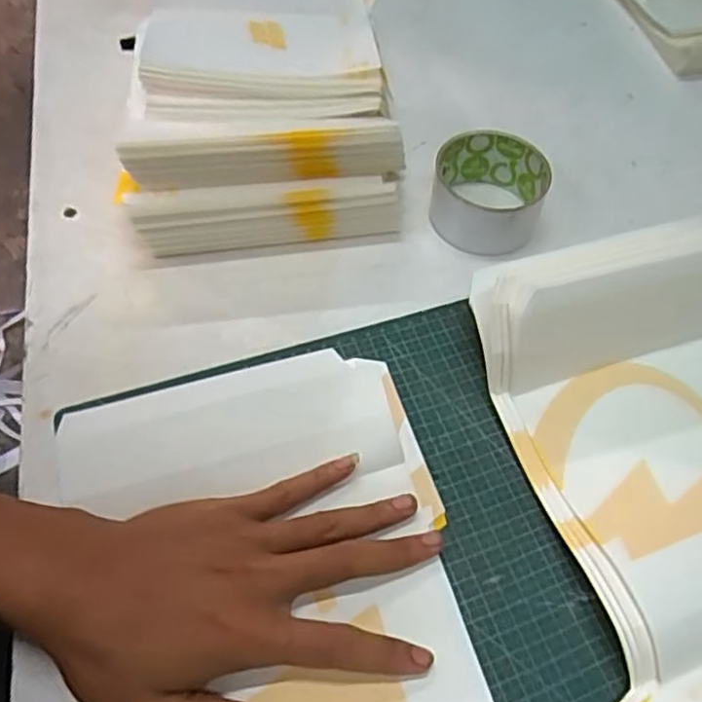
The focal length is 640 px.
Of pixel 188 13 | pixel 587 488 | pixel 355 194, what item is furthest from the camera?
pixel 188 13

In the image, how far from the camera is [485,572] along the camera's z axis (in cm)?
33.2

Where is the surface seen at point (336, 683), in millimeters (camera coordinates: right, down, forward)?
(-6, 153, 300)

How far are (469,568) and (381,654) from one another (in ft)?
0.215

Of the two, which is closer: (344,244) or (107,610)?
(107,610)

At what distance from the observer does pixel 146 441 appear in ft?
1.157

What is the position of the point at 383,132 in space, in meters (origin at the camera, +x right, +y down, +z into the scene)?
(0.021, -0.139, 0.406)

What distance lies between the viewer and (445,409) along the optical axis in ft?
1.263

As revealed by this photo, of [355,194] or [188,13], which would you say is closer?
[355,194]

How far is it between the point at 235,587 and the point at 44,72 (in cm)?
51.4

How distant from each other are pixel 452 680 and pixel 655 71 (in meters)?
0.572

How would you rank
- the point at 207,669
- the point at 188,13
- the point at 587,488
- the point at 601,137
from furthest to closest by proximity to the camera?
the point at 601,137, the point at 188,13, the point at 587,488, the point at 207,669

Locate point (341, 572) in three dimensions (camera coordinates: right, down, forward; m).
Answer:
(-0.004, 0.107, 0.313)

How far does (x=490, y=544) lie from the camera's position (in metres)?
0.340

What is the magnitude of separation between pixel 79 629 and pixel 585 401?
0.283 meters

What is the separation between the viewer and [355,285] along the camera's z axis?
43.9 centimetres

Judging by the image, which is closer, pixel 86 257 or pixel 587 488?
pixel 587 488

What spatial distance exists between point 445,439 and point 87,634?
0.202m

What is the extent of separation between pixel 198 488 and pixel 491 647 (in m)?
0.168

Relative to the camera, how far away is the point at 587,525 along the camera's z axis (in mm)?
325

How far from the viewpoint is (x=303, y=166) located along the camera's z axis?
419 millimetres

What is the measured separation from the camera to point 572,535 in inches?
12.96

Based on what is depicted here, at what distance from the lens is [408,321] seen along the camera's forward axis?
1.380 feet
